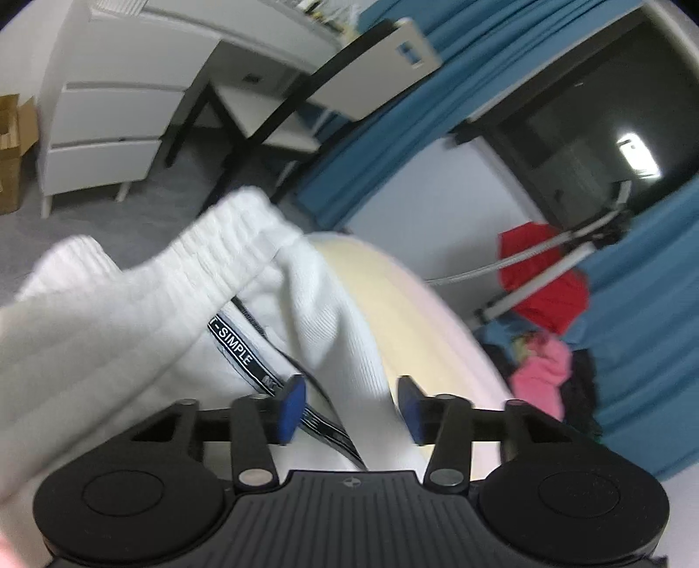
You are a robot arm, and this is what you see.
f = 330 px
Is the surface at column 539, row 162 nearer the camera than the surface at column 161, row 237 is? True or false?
false
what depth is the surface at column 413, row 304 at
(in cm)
35.5
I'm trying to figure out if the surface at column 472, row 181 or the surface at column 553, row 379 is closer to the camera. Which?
surface at column 553, row 379
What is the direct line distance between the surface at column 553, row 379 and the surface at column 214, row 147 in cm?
188.2
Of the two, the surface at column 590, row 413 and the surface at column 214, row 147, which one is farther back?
surface at column 214, row 147
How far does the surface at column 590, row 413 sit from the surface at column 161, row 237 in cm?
181.3
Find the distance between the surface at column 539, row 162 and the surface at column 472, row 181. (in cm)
38.2
